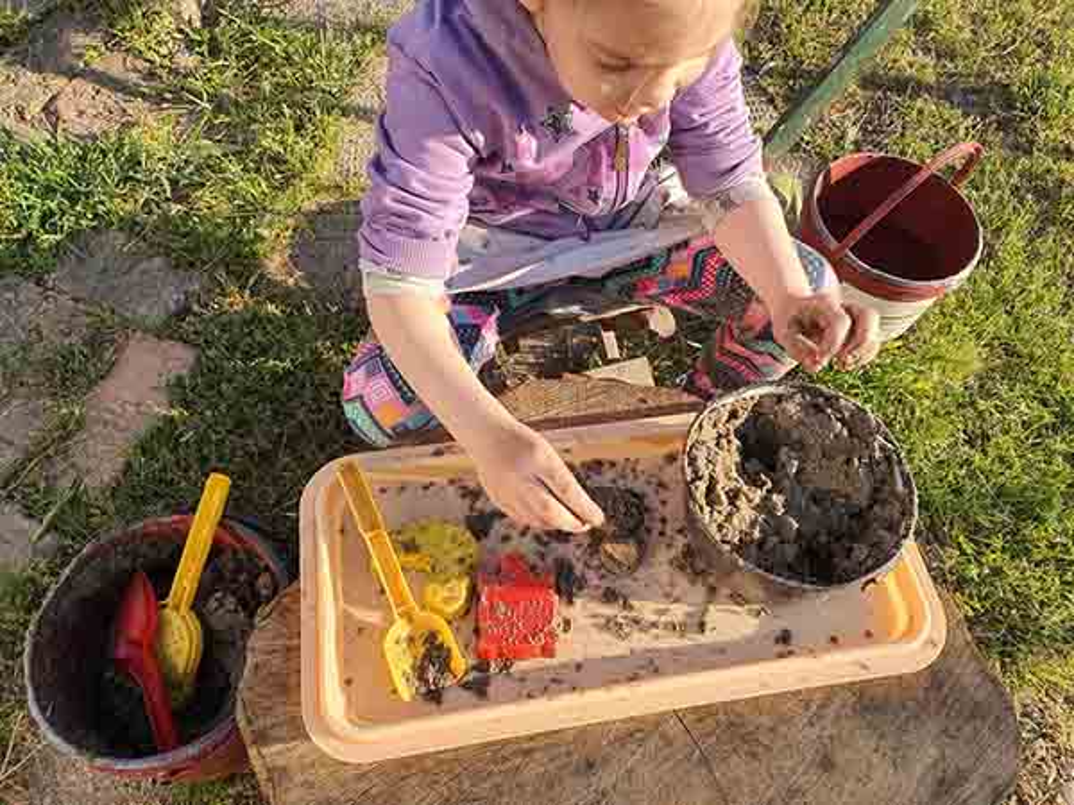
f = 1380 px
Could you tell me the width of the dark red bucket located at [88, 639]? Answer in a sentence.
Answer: The width across the dark red bucket located at [88, 639] works out to 8.3 inches.
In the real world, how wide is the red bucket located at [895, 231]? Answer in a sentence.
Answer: To fit around the red bucket located at [895, 231], the fingers should spread 7.0 inches.
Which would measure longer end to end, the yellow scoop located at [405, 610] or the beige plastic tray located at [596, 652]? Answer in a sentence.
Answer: Looking at the yellow scoop located at [405, 610] and the beige plastic tray located at [596, 652], the one that is larger in reality is the beige plastic tray.
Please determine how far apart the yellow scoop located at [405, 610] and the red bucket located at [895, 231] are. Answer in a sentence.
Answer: Measured in 3D, the distance from the yellow scoop located at [405, 610] to the red bucket located at [895, 231] is 28.8 inches.
